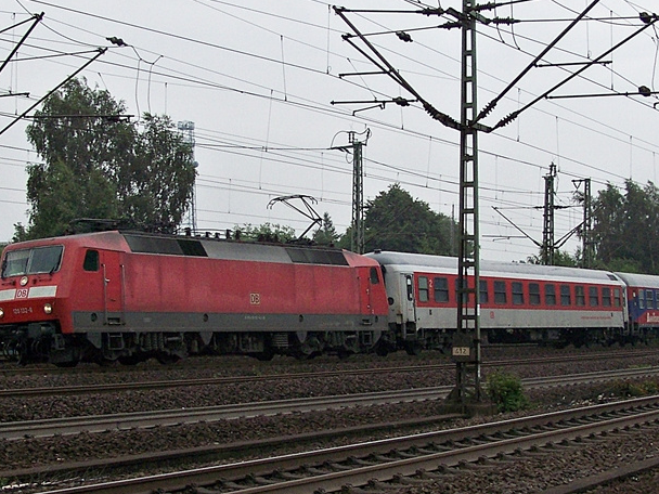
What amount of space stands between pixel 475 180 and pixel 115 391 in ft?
25.7

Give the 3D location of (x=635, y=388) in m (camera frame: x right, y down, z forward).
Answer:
(6.62, 3.06, 22.20)

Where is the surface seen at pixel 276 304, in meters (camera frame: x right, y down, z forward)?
(-1.44, 1.60, 28.97)

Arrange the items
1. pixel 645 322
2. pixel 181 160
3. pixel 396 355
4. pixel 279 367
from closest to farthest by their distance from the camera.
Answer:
1. pixel 279 367
2. pixel 396 355
3. pixel 645 322
4. pixel 181 160

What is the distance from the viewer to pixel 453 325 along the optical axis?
115ft

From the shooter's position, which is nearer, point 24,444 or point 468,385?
point 24,444

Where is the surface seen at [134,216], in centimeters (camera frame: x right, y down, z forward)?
(-1143, -181, 6288)

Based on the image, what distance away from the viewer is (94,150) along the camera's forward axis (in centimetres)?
6450

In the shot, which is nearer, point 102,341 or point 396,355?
point 102,341

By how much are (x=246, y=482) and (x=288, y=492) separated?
728mm

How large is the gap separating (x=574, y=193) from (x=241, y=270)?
30.6m

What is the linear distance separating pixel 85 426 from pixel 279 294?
13.8 meters

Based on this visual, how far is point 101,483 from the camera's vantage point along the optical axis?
33.1 ft

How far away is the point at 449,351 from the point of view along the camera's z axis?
36295 mm

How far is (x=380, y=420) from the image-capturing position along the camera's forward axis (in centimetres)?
1660

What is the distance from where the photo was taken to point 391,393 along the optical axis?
21.2 m

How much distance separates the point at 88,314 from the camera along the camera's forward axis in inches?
947

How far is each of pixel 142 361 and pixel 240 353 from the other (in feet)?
8.63

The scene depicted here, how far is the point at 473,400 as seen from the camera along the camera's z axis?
18.4m

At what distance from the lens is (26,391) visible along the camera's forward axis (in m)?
19.8

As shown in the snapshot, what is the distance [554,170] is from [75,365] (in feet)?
101

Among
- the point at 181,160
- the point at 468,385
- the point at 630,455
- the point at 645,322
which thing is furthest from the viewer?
the point at 181,160

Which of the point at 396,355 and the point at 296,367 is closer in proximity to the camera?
the point at 296,367
